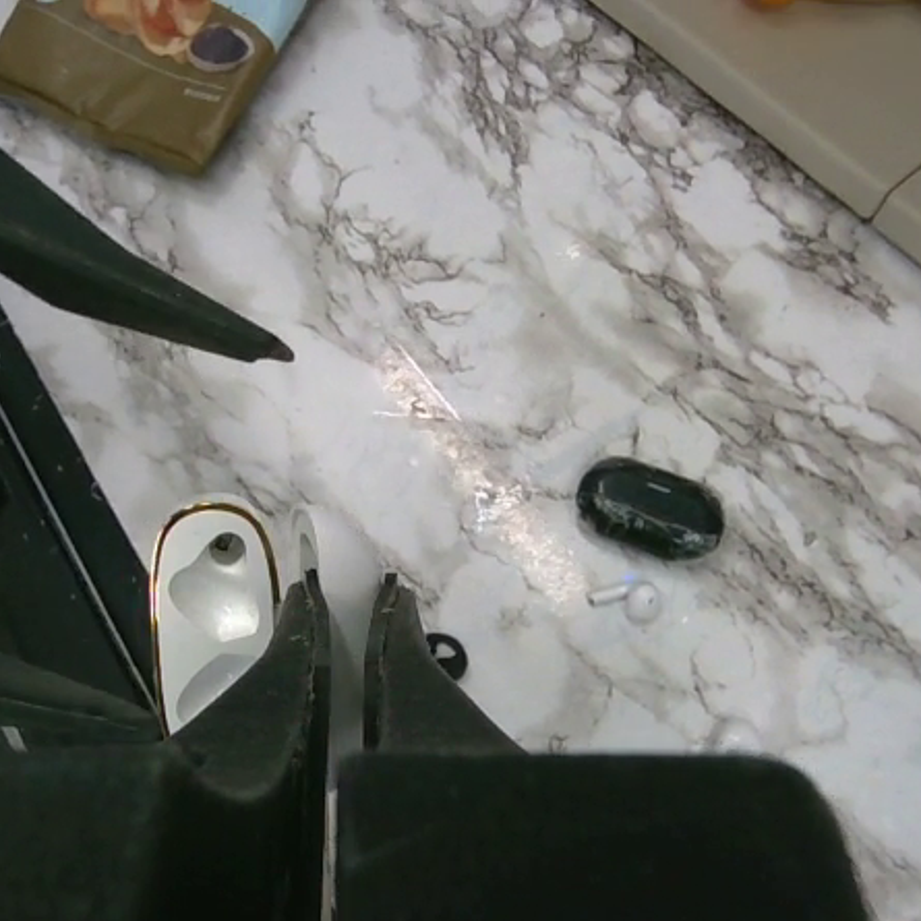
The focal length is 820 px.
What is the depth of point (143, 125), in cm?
48.1
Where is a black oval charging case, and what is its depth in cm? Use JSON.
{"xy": [659, 512], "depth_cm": 36.3}
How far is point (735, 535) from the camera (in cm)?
38.0
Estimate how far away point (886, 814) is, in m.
0.338
